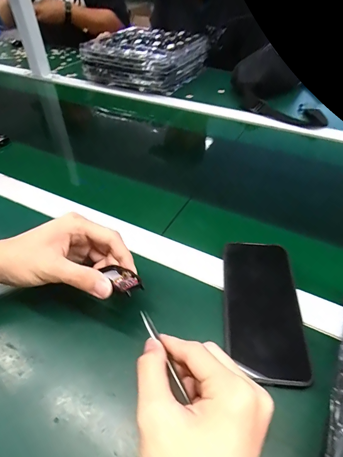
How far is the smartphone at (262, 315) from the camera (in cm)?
31.3
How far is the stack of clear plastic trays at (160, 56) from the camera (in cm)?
83.9
